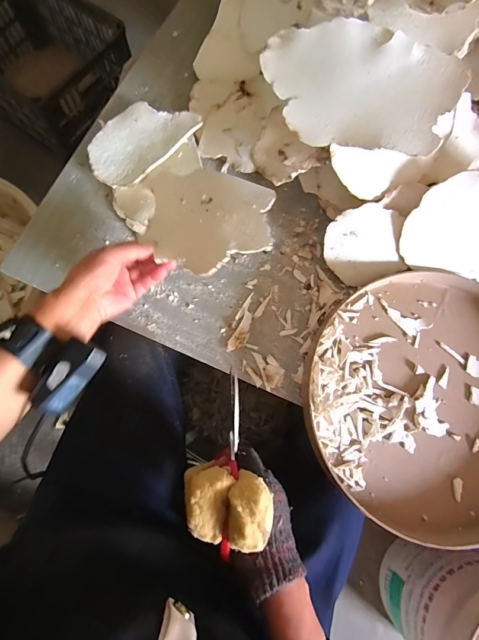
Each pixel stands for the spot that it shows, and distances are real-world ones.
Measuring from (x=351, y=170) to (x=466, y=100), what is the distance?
14.1 centimetres

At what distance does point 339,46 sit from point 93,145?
0.338m

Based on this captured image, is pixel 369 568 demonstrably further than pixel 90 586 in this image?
Yes

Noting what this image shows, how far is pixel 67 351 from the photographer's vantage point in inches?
12.10

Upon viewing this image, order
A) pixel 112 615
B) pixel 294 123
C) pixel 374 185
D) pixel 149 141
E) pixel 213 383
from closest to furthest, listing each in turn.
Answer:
pixel 112 615, pixel 294 123, pixel 374 185, pixel 149 141, pixel 213 383

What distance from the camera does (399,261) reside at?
1.443ft

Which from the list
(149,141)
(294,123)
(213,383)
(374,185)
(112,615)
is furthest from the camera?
(213,383)

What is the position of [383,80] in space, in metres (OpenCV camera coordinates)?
(0.142, -0.235, 0.340)

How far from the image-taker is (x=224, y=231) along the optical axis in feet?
1.280

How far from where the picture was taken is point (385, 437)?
0.416 meters

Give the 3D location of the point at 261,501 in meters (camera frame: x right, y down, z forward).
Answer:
(0.020, 0.166, 0.317)

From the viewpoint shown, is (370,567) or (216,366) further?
(370,567)

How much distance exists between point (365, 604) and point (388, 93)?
104.5 cm

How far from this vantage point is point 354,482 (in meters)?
0.398

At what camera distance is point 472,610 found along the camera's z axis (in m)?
0.563

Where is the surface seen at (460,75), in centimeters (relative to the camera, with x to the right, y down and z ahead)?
(20.7, -22.8, 32.3)

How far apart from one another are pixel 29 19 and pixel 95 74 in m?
0.434

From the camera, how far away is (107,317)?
367 mm

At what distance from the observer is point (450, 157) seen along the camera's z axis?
0.399 meters

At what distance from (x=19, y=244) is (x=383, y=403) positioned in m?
0.516

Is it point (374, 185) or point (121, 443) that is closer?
point (374, 185)

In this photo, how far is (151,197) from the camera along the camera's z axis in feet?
1.496

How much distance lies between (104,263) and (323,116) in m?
0.275
